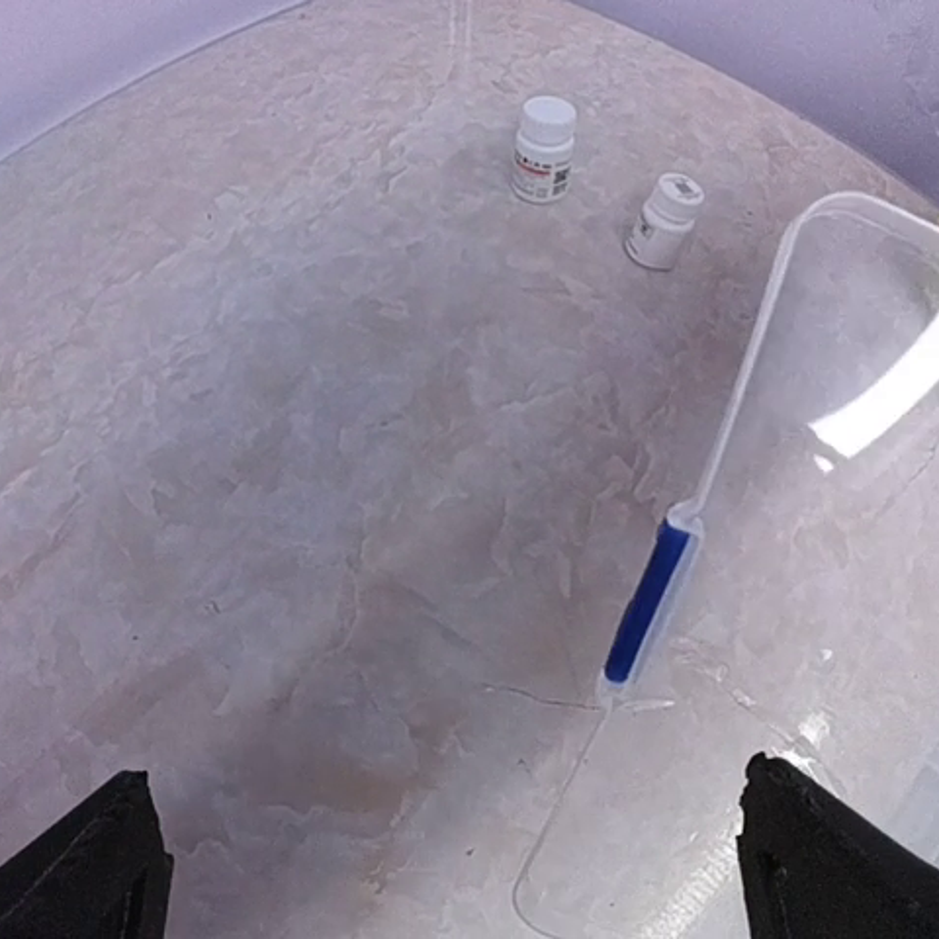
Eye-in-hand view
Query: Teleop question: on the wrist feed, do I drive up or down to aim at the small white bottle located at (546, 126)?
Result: up
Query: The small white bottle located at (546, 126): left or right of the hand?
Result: right
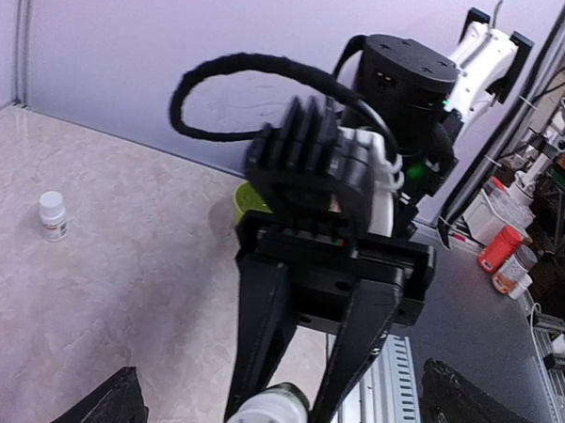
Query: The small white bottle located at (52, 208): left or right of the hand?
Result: left
